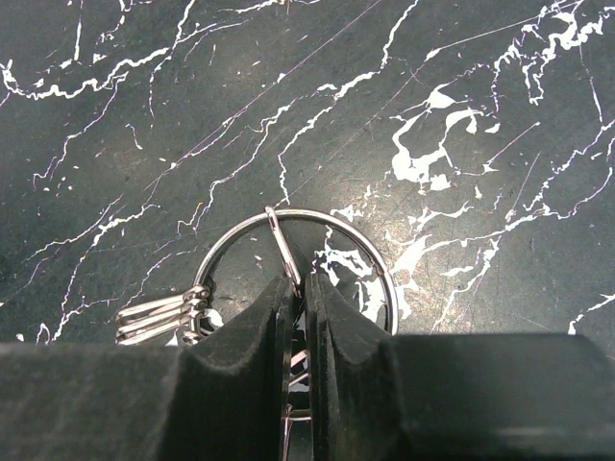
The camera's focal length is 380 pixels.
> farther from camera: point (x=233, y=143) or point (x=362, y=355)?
point (x=233, y=143)
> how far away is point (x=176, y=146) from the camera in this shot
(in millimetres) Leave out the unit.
162
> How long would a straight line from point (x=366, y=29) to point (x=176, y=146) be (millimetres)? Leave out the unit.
94
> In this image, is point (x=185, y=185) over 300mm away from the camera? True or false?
False.
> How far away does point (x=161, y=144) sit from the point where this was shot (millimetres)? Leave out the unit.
162
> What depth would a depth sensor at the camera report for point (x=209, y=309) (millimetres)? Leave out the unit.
157
